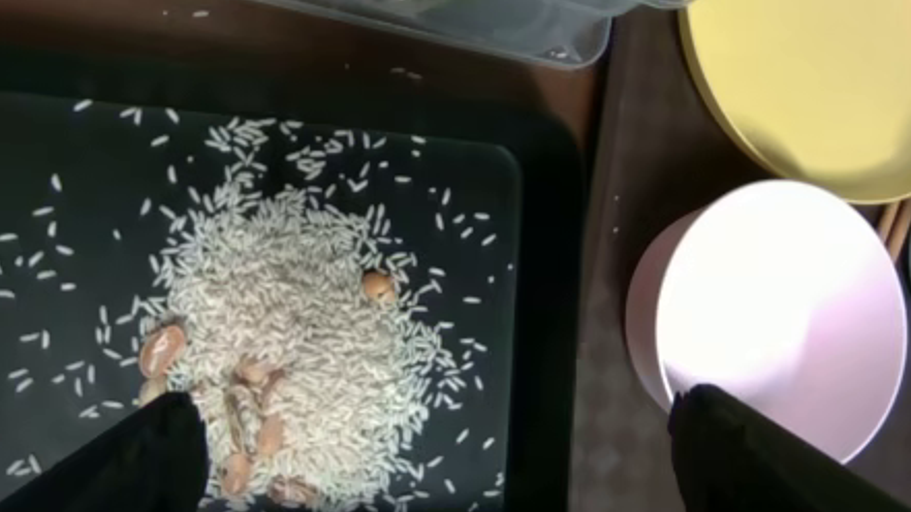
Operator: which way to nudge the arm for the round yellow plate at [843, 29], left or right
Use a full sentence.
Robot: The round yellow plate at [843, 29] lies to the gripper's right.
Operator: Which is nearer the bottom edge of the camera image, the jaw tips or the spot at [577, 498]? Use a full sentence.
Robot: The spot at [577, 498] is nearer the bottom of the camera image than the jaw tips.
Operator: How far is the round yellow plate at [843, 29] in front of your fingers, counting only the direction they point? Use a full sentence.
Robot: Along where the gripper points, the separation between its tips and the round yellow plate at [843, 29] is 11 inches.
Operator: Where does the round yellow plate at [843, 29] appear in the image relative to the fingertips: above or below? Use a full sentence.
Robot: The round yellow plate at [843, 29] appears above the fingertips in the image.
